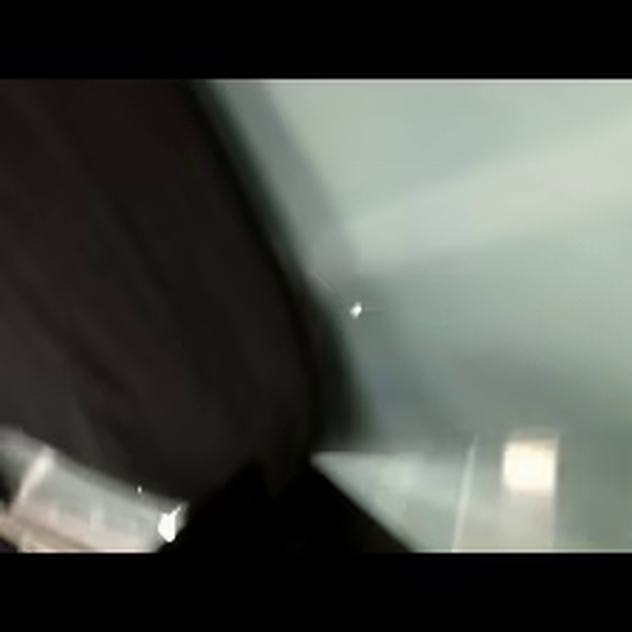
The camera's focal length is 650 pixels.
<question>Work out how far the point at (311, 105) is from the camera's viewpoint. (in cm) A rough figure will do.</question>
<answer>Approx. 11 cm</answer>
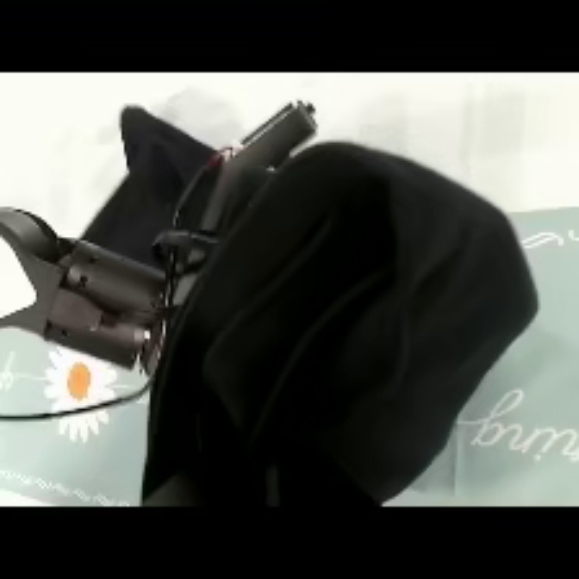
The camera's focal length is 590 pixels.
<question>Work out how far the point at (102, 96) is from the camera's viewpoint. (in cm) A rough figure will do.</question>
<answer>Approx. 64 cm</answer>
